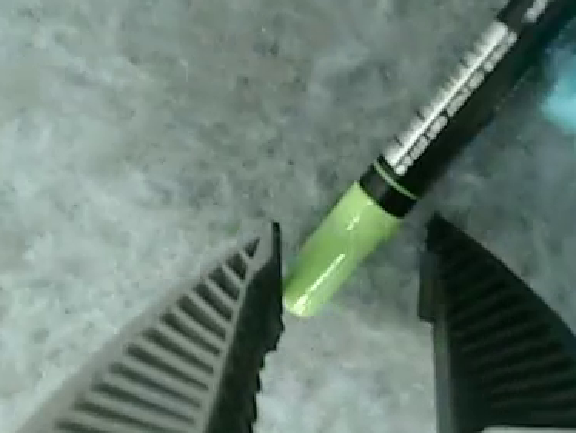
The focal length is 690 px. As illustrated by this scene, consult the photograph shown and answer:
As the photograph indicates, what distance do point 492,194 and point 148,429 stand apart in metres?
0.067

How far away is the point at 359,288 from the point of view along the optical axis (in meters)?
0.127

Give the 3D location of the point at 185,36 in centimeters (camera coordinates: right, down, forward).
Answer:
(-1.8, -3.1, 11.9)

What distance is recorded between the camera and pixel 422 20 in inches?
4.43

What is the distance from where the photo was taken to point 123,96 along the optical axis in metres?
0.124

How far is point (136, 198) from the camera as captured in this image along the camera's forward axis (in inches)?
5.08

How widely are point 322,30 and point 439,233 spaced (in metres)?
0.041

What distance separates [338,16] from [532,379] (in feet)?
0.212

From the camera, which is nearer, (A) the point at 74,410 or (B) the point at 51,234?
(A) the point at 74,410

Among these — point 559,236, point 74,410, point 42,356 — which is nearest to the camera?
point 74,410

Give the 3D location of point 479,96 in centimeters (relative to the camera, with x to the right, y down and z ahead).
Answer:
(3.1, -1.9, 10.8)

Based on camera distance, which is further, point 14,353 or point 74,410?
point 14,353

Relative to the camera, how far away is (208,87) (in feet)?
0.398

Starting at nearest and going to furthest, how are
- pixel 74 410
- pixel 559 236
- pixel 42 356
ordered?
pixel 74 410
pixel 559 236
pixel 42 356

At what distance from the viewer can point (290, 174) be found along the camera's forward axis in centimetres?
12.3

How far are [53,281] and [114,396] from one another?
5.0 centimetres

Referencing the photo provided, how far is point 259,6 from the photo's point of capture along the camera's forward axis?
116 mm

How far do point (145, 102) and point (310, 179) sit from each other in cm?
3.2

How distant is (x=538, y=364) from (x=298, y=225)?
0.051m

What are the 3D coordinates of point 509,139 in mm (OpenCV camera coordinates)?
(38, -13, 116)

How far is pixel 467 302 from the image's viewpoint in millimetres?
101

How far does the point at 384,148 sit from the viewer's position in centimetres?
11.9
